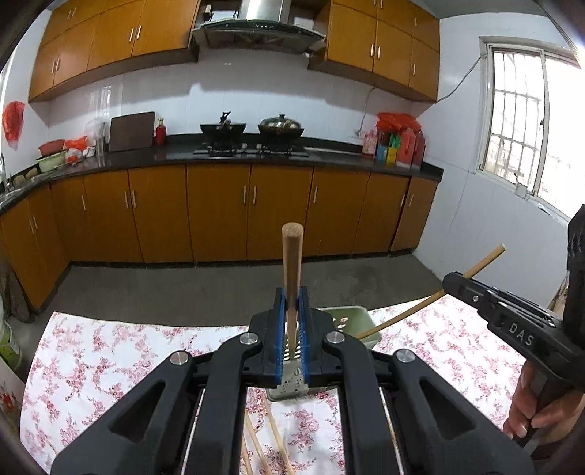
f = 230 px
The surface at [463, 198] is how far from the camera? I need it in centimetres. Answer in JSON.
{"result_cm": 138.7}
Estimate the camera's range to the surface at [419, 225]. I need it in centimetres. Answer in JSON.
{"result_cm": 178.0}
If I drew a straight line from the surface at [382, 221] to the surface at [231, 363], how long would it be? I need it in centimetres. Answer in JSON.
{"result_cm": 175.8}
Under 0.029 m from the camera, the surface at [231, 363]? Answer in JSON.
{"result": false}
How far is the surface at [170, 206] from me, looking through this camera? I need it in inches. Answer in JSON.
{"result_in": 47.6}
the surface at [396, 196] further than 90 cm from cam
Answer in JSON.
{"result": true}
